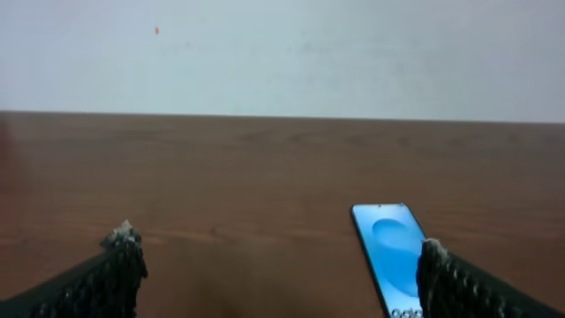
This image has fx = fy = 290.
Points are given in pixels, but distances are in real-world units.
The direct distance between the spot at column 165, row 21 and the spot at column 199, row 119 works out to 18.8 centimetres.
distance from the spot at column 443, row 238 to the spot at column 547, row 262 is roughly 10.5 centimetres
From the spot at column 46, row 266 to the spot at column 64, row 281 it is 29.0 centimetres.
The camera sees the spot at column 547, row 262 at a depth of 30.8 centimetres.
